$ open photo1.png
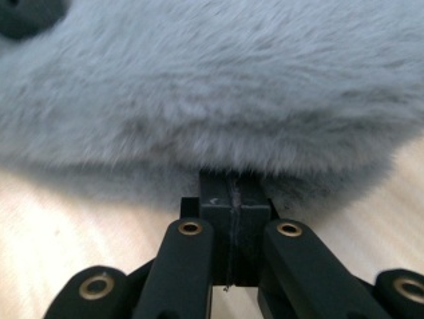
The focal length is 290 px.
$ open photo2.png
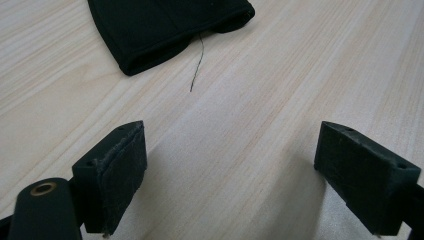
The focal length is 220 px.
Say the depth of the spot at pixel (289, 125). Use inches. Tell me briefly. It's 4.5 inches away.
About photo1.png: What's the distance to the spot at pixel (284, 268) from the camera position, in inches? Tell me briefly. Close to 2.3 inches.
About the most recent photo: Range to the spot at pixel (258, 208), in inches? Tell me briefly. That's 3.8 inches.
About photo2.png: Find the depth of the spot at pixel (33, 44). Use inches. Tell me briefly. About 5.5 inches.
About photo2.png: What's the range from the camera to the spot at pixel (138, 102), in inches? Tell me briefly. The camera is 4.8 inches from the spot at pixel (138, 102).
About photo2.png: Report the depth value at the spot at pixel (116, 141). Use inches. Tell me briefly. It's roughly 2.9 inches from the lens.
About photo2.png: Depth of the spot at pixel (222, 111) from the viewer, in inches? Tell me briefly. Its depth is about 4.7 inches.
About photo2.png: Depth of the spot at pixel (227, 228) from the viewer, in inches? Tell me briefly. Estimated at 3.7 inches.
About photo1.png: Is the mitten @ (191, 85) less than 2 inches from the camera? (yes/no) no
